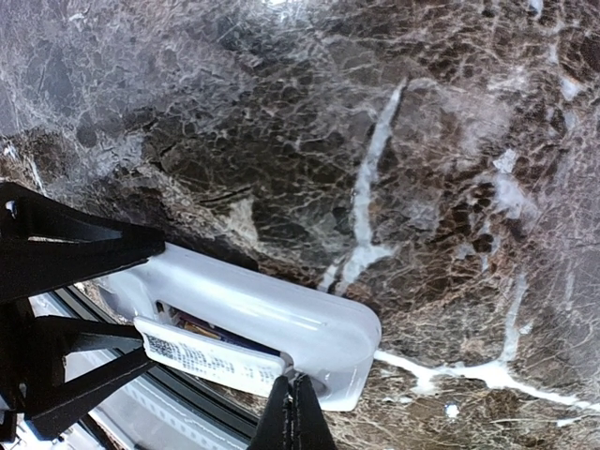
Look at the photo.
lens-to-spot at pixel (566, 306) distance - 7.0 cm
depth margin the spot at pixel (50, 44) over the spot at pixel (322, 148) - 2.3 cm
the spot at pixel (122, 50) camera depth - 9.2 cm
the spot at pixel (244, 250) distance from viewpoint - 10.9 cm
